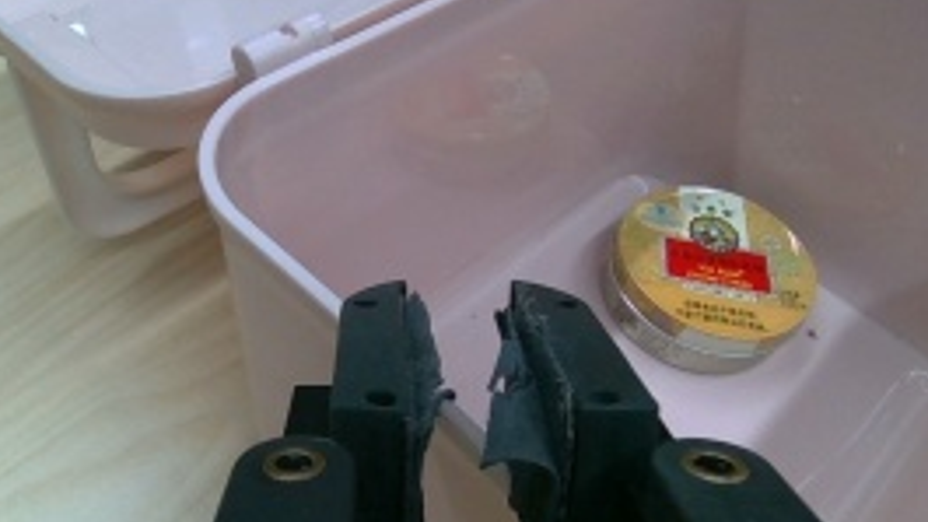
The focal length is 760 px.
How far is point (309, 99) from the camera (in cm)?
15.8
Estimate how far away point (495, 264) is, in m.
0.277
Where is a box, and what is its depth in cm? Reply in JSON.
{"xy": [789, 47], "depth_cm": 25.7}
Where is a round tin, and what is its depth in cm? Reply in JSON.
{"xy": [712, 275], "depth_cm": 26.1}
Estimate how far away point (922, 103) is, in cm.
23.5
